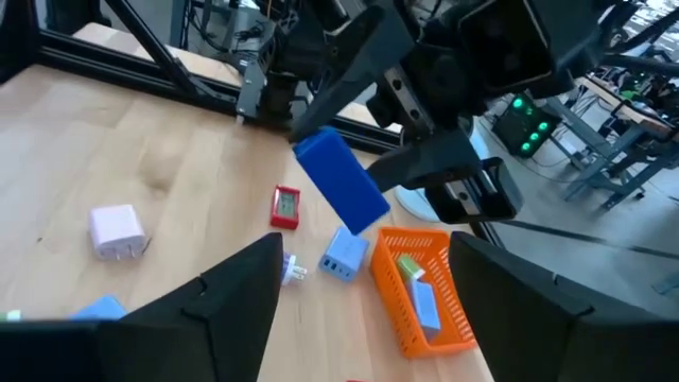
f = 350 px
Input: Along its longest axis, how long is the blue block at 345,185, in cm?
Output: 3.6 centimeters end to end.
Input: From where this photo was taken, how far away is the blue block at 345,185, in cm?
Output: The blue block at 345,185 sits about 11.5 centimeters away.
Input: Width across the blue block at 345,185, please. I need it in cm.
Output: The blue block at 345,185: about 1.6 centimeters.
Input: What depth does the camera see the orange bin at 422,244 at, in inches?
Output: 18.4 inches.
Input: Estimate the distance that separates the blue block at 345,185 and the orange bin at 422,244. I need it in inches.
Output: 14.9 inches or so.
